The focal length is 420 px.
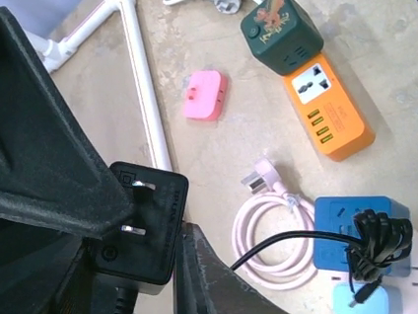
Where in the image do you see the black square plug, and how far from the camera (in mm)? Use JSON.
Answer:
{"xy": [139, 226], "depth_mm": 121}

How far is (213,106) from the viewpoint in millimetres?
553

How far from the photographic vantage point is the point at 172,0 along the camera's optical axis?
650 mm

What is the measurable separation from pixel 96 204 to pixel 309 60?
0.395 m

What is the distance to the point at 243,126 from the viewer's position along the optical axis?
0.536 metres

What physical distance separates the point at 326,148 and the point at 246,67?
17.5 centimetres

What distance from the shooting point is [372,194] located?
0.426 metres

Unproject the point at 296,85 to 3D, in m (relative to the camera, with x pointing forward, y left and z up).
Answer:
(0.468, -0.092, 0.076)

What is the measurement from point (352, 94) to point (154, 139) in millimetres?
264

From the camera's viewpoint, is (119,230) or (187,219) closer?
(119,230)

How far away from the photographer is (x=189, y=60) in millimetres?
619

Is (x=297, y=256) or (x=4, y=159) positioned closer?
(x=4, y=159)

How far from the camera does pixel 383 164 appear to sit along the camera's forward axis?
42.7cm

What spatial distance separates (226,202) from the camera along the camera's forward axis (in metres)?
0.524

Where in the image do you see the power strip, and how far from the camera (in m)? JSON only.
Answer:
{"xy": [328, 109], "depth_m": 0.440}

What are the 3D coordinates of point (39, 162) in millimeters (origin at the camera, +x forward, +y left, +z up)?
(115, 48, -2)

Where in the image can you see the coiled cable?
[280, 274]

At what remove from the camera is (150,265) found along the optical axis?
104 mm

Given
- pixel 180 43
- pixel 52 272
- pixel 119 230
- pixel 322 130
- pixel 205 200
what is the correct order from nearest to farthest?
pixel 52 272 → pixel 119 230 → pixel 322 130 → pixel 205 200 → pixel 180 43

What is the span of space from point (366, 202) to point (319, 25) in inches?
9.78
